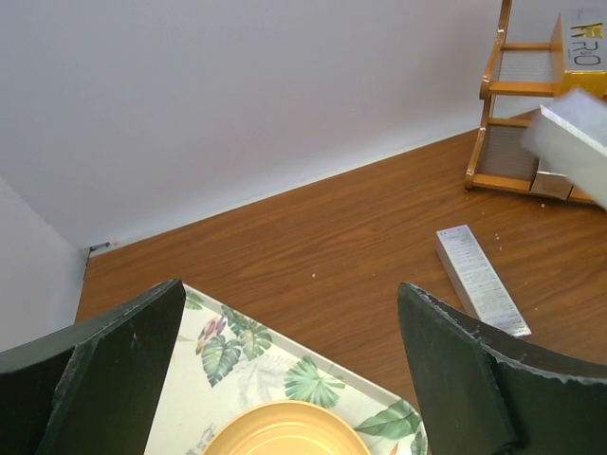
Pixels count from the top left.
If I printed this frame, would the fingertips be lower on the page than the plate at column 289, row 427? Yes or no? no
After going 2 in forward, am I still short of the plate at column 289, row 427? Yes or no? no
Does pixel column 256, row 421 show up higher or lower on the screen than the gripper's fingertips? lower
